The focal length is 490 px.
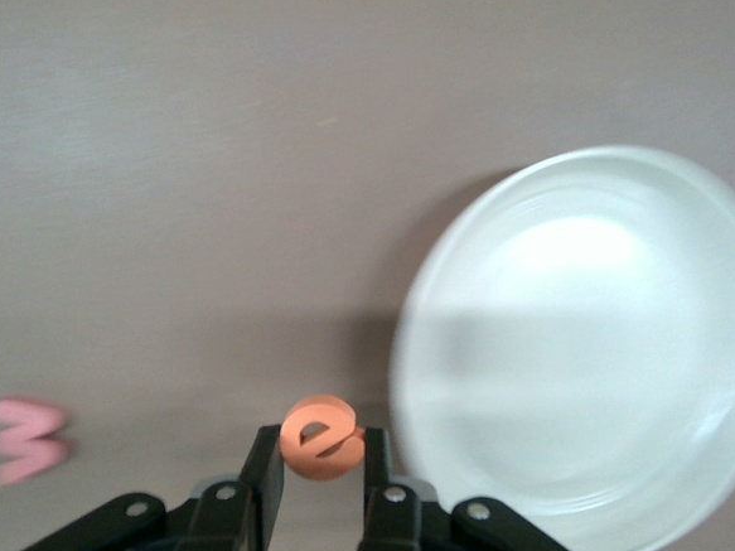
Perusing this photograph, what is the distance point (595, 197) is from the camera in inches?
9.14

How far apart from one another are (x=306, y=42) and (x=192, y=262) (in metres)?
0.108

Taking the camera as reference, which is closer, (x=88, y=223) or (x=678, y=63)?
(x=88, y=223)

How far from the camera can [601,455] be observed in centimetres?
25.2

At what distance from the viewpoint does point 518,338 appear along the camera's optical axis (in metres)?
0.237

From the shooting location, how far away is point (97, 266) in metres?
0.203

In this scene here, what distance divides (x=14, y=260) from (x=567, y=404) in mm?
261

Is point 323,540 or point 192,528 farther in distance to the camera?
point 323,540

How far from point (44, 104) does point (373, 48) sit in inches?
5.50

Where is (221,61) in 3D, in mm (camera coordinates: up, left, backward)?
(91, 62, -206)

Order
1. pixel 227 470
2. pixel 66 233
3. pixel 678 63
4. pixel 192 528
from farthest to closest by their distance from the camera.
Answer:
pixel 678 63 > pixel 227 470 > pixel 66 233 > pixel 192 528

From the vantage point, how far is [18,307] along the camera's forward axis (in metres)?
0.198

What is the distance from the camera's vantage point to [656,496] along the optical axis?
253 mm

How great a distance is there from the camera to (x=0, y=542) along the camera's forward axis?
0.204 m

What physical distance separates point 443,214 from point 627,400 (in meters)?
0.137

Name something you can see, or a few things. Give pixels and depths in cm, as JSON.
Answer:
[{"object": "beige plate", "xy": [581, 356], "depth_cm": 24.4}]

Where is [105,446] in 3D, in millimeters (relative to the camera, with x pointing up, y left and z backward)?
(-75, 115, -209)

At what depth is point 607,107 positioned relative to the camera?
242 mm
